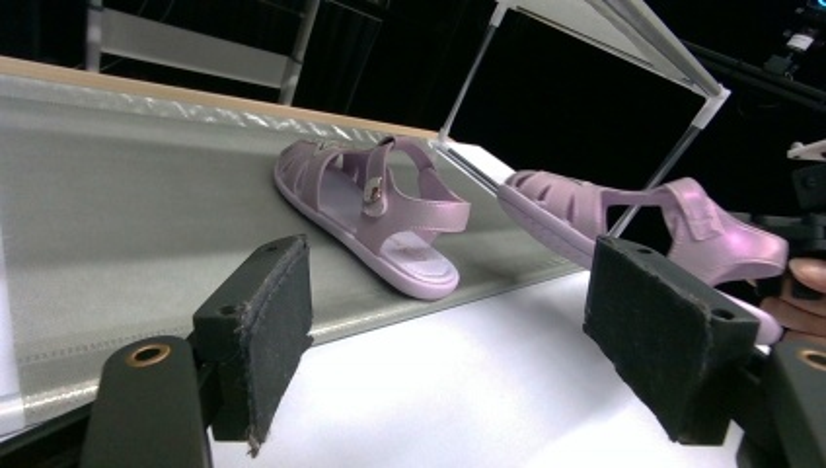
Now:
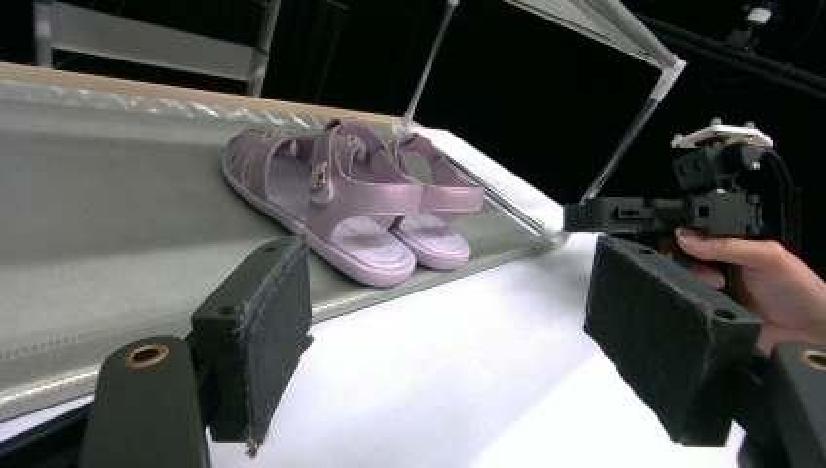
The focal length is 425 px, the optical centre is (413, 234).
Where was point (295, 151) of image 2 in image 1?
[341, 163]
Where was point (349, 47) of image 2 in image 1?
[380, 59]
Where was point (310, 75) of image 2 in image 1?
[341, 85]
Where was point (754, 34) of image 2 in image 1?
[794, 60]
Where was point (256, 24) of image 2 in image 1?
[292, 34]
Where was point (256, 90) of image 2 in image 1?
[287, 98]
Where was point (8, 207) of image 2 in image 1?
[91, 207]
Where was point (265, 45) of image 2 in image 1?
[299, 55]
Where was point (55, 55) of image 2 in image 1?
[103, 59]
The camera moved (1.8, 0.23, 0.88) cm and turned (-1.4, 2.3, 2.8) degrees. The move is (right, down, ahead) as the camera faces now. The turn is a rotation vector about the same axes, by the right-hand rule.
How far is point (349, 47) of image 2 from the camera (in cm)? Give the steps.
In image 1: (380, 59)
Lens distortion: small
With the camera's turn undone = (380, 59) rotated by (1.4, -2.3, -2.8) degrees = (353, 48)
Disparity in x = 353 - 349 = 4 px, too small to triangulate
Depth by eye ≈ 179.2 cm
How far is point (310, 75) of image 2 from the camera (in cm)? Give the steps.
In image 1: (341, 85)
Lens distortion: small
With the camera's turn undone = (341, 85) rotated by (1.4, -2.3, -2.8) degrees = (315, 76)
Disparity in x = 315 - 310 = 5 px, too small to triangulate
Depth by eye ≈ 188.7 cm
